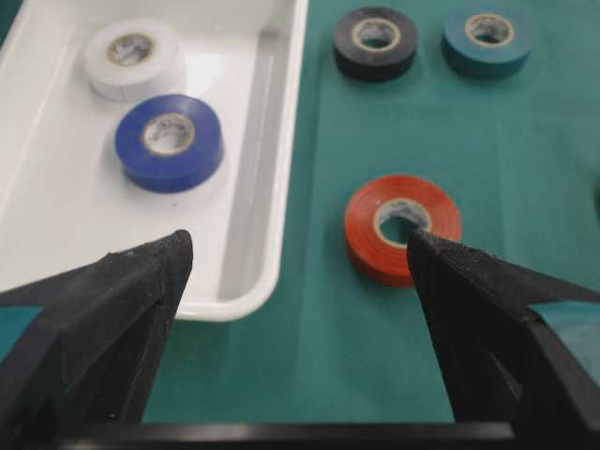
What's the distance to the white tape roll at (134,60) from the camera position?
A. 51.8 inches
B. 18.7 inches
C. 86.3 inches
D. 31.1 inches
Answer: B. 18.7 inches
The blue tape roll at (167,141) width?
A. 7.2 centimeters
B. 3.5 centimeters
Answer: A. 7.2 centimeters
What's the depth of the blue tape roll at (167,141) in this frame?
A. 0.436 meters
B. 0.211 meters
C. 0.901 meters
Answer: A. 0.436 meters
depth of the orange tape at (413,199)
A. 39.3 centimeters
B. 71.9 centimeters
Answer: A. 39.3 centimeters
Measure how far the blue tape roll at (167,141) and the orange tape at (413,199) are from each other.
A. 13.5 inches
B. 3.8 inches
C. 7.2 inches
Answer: C. 7.2 inches
